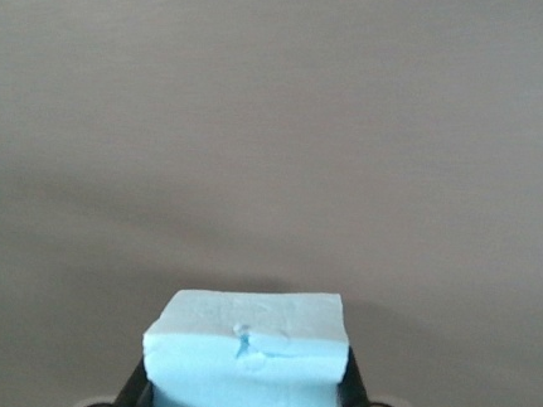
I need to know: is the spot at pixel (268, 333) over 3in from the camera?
yes

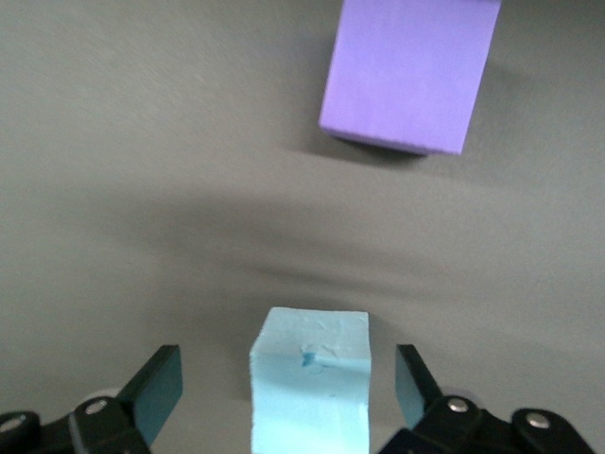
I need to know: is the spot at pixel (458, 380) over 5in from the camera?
yes

